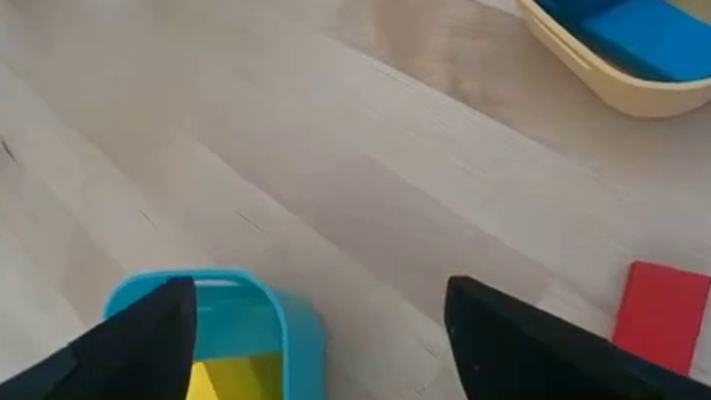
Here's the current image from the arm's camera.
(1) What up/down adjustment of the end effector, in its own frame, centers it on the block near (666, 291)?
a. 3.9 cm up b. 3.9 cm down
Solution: b. 3.9 cm down
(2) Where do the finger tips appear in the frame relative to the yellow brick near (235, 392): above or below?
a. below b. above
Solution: b. above
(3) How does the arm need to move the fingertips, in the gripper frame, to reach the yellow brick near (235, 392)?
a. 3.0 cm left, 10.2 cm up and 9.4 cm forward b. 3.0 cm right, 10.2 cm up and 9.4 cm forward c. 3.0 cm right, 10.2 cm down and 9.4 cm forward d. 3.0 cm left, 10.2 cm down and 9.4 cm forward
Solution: d. 3.0 cm left, 10.2 cm down and 9.4 cm forward
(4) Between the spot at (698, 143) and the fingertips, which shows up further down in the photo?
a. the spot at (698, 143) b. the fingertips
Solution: b. the fingertips
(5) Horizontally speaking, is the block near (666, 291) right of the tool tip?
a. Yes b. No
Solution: a. Yes
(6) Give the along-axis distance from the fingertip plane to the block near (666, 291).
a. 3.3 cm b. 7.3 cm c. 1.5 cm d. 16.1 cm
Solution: b. 7.3 cm
